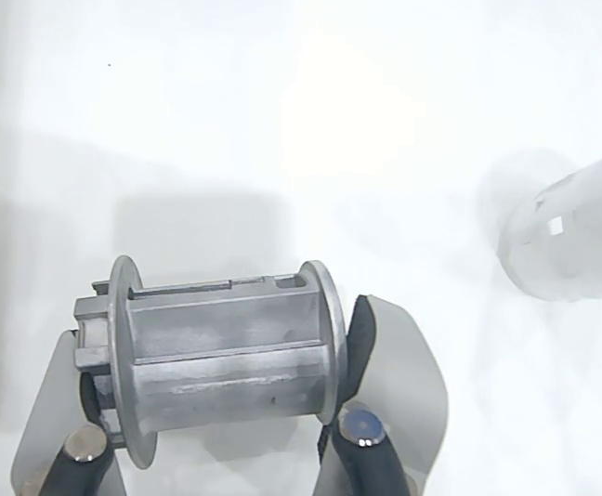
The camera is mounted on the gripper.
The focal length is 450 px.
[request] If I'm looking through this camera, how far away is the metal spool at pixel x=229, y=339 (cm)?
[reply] Roughly 9.7 cm.
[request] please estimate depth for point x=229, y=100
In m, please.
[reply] Somewhere near 0.174 m.
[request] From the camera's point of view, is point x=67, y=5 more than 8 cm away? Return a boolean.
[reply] true
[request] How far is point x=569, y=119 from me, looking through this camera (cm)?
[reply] Maybe 17.8 cm.
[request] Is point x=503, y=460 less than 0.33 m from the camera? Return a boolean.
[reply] true
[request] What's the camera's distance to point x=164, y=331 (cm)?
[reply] Close to 9.5 cm.
